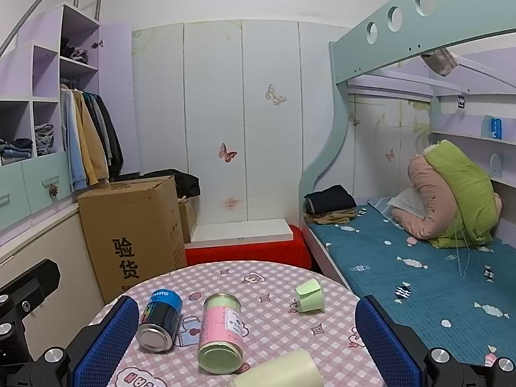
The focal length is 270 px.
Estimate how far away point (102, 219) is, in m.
1.18
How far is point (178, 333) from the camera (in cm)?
46.6
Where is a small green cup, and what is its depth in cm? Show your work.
Position in the image: (310, 297)
Endpoints: (296, 296), (323, 293)
Span in pixels = √((323 - 296)² + (296 - 293)²) = 27 px
True span ≈ 5.0 cm
Depth = focal length × true span / span in pixels = 270 × 5.0 / 27 = 50.0 cm
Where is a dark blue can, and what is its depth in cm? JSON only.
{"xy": [160, 319], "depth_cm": 41.5}
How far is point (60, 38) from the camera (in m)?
0.99
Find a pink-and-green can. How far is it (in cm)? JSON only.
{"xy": [222, 332], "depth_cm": 37.4}
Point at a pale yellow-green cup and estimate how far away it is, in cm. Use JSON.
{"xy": [276, 384], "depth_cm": 27.6}
